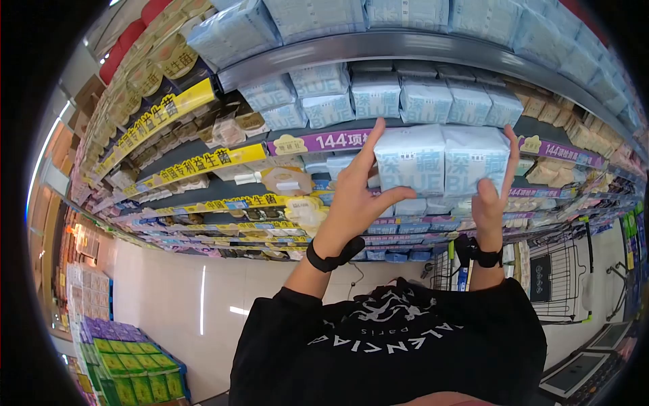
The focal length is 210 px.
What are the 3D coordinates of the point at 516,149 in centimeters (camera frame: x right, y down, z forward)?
(22.9, -8.9, 19.8)

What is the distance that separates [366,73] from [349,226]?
314mm

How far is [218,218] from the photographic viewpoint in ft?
3.314

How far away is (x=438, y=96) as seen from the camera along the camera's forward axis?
295mm

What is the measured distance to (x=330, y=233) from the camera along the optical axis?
309 millimetres

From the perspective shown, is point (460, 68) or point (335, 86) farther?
point (460, 68)

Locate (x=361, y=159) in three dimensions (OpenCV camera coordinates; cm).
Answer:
(1.9, -6.9, 25.1)

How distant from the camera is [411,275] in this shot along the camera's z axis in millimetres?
1629

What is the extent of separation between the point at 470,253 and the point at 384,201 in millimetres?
223

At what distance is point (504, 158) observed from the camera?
178mm

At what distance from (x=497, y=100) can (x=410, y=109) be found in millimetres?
195

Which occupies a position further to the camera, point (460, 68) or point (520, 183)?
point (520, 183)

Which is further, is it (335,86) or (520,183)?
(520,183)

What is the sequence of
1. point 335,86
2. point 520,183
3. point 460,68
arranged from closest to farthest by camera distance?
point 335,86 → point 460,68 → point 520,183

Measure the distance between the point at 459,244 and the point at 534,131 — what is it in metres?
0.443

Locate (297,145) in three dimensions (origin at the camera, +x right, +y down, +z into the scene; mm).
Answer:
(-102, -146, 412)

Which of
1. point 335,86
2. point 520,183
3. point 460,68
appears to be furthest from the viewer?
point 520,183

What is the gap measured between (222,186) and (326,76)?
0.703 m

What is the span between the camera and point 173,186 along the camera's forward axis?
703mm

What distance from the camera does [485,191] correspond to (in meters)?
0.212

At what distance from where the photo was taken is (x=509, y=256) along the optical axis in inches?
35.44

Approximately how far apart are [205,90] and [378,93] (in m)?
0.299

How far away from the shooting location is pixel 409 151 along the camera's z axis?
21.8 centimetres
